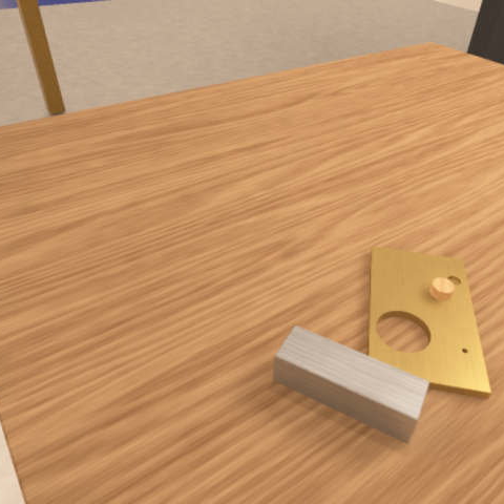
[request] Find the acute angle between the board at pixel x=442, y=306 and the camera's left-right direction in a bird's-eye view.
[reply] 77 degrees
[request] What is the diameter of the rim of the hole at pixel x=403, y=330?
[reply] 4.7 cm
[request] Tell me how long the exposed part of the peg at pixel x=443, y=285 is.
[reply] 1.0 cm
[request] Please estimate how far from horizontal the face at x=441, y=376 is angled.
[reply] 0 degrees
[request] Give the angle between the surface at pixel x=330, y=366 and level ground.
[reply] 0 degrees
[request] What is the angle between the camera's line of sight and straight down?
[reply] 50 degrees
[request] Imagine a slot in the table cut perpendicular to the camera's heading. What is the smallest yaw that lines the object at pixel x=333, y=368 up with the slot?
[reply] 30 degrees
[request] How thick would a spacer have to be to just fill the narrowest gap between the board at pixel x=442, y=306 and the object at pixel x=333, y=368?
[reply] 0.5 cm
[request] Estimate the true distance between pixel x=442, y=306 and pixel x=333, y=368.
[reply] 14.5 cm
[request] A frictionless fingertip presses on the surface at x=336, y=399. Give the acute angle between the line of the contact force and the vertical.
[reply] 90 degrees
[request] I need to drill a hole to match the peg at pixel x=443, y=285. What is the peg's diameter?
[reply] 2.0 cm
